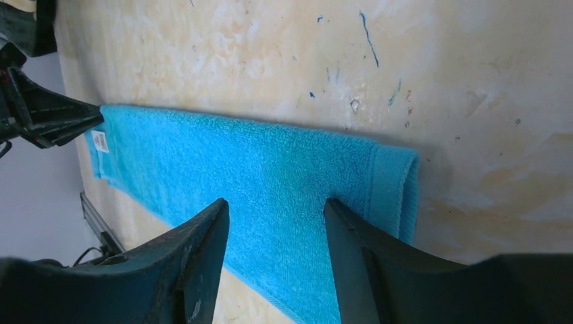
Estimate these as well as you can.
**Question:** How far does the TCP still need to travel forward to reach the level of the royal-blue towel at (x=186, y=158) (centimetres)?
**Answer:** 8.4 centimetres along the approach axis.

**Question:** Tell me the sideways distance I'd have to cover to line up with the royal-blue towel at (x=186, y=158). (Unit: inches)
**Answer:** Roughly 3.2 inches left.

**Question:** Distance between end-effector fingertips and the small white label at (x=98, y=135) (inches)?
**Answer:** About 16.2 inches straight-line.

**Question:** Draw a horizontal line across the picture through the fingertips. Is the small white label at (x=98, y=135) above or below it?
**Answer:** The small white label at (x=98, y=135) appears above the fingertips in the picture.

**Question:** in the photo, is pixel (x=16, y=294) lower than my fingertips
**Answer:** Yes.

